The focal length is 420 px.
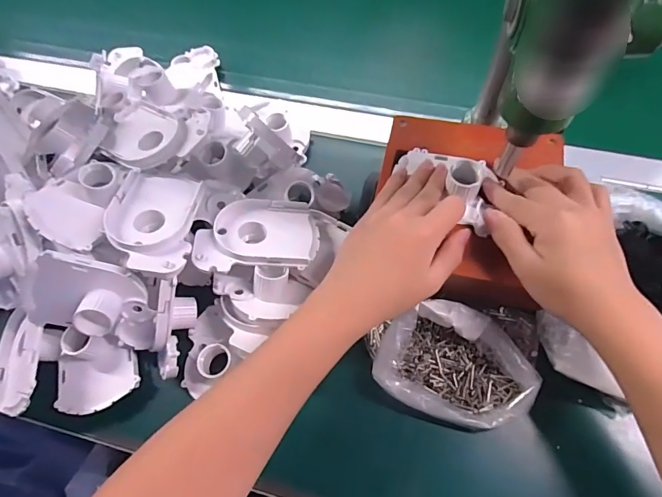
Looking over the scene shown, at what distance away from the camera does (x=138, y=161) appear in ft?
1.189

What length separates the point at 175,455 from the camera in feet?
0.846

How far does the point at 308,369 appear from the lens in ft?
0.957

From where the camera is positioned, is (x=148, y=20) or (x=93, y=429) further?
(x=148, y=20)

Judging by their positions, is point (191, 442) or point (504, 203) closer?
point (191, 442)

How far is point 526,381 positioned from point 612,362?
0.223 feet

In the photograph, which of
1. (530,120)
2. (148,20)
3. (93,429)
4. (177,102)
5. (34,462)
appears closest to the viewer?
(530,120)

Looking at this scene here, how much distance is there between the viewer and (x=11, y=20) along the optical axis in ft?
3.305

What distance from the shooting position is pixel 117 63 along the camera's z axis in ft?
1.586

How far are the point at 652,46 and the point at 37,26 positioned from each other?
1.239 meters

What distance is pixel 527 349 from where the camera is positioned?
343 millimetres

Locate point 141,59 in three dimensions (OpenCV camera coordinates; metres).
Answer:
(-0.213, -0.212, 0.479)

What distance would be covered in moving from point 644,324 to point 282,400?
24.0cm

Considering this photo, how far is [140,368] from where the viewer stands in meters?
0.366

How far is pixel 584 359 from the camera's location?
1.047 feet

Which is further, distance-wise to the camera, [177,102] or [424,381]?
[177,102]

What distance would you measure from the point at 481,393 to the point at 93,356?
1.071 feet

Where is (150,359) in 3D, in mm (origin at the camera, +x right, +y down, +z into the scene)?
(-159, 97, 375)

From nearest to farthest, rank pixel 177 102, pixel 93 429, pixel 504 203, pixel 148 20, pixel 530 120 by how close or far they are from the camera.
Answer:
pixel 530 120 < pixel 504 203 < pixel 93 429 < pixel 177 102 < pixel 148 20

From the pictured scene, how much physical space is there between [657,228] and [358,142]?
0.309 meters

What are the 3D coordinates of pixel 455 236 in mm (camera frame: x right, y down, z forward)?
(94, -9, 317)

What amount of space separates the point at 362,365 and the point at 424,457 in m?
0.085

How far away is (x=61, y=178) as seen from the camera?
35.7 centimetres
